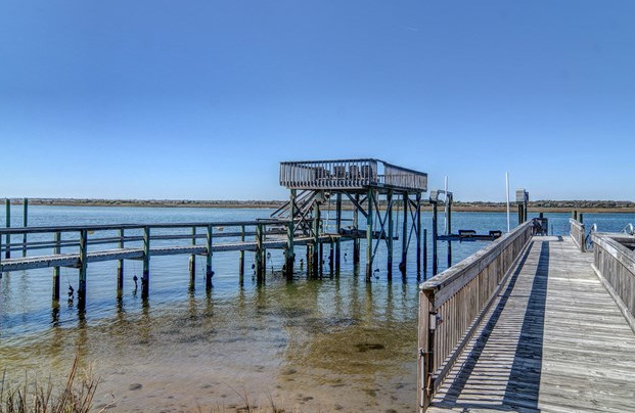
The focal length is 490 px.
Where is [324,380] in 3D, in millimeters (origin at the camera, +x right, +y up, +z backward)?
(136, -3012, -8547)

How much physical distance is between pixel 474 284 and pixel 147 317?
10.5 m

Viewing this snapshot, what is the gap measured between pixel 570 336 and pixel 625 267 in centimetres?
161

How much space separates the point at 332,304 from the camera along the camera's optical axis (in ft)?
53.7

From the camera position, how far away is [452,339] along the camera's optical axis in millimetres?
5392

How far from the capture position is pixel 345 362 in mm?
9671

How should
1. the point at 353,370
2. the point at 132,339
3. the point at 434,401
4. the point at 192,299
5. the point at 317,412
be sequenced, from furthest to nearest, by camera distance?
the point at 192,299, the point at 132,339, the point at 353,370, the point at 317,412, the point at 434,401

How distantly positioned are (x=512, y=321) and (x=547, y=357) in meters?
1.74

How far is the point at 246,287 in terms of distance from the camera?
2017 centimetres

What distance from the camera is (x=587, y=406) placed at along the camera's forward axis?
4.32 meters

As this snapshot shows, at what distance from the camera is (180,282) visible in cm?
2125

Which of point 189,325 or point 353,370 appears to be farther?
point 189,325

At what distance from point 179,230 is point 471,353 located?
61981 mm

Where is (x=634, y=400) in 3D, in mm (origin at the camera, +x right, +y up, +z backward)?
(2965, -1815, -4431)

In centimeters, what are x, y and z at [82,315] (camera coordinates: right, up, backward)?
(-673, -313, -1465)

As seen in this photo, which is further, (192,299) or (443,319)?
(192,299)

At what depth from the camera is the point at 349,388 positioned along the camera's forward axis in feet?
26.6

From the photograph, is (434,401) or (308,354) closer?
(434,401)

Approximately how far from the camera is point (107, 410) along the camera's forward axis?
24.1ft

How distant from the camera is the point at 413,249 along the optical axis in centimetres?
4058

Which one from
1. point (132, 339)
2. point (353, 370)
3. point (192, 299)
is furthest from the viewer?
point (192, 299)

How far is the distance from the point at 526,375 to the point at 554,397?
1.95ft

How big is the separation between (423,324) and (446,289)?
0.60 meters
